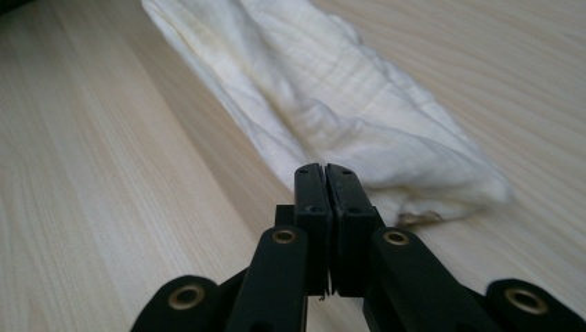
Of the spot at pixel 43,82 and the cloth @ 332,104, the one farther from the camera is the spot at pixel 43,82.
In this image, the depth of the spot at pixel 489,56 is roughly 20.4 cm.
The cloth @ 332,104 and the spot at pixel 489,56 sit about 12.0 cm from each other.
